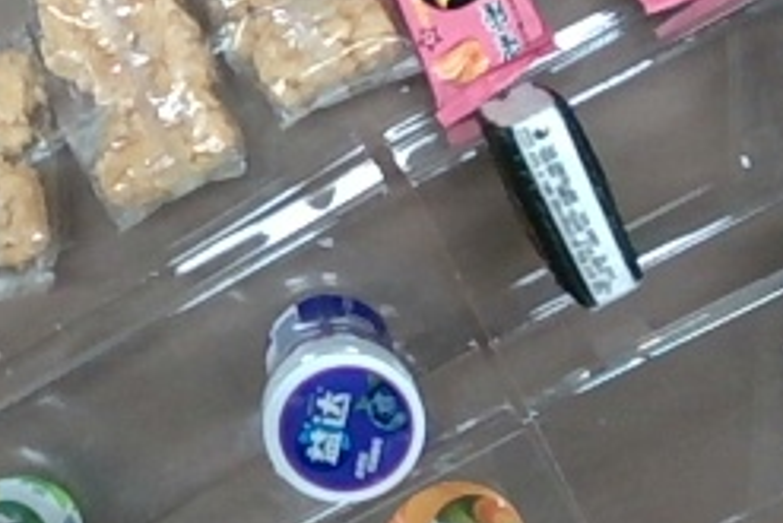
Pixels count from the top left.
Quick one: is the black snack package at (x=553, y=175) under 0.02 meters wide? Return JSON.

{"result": false}

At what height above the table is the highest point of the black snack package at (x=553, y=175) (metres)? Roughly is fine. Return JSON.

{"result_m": 0.14}

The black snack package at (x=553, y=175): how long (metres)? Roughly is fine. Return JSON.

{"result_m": 0.08}

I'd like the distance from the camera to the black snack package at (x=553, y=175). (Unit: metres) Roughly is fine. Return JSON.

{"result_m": 0.42}

